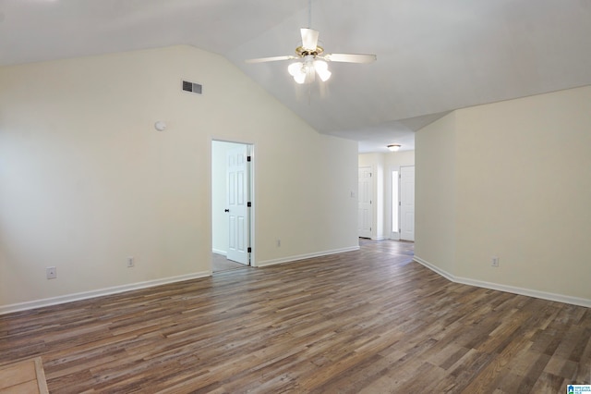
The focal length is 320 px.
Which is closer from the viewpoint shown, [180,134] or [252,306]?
[252,306]

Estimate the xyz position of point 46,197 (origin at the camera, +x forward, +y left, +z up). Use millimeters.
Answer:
(3674, 2826, -5)

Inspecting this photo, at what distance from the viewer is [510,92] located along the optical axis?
12.9ft

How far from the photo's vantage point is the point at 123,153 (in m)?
4.19

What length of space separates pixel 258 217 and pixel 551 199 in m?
4.10

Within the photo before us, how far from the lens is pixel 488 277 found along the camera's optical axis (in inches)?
171

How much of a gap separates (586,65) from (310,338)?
12.6ft

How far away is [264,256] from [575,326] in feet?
13.5

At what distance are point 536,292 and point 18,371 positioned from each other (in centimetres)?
511

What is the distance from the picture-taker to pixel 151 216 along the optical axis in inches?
174

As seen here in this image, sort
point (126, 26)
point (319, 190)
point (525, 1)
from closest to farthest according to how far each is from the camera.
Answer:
point (525, 1) < point (126, 26) < point (319, 190)

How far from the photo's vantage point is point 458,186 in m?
4.61

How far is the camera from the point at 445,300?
3.83 meters

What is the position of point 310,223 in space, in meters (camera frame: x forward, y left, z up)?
(6.41, -0.30, -0.52)

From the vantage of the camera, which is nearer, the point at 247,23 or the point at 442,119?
the point at 247,23

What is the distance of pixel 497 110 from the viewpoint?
4211 mm

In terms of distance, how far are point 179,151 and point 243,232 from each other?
1.85m

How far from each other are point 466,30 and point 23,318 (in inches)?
212

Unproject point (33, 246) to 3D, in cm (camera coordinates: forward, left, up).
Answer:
(362, 293, -55)

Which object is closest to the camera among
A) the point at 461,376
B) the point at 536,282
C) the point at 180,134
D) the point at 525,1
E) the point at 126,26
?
the point at 461,376

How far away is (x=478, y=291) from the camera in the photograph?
4160 mm

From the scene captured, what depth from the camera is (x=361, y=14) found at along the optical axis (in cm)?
356

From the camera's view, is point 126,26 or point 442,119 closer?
point 126,26
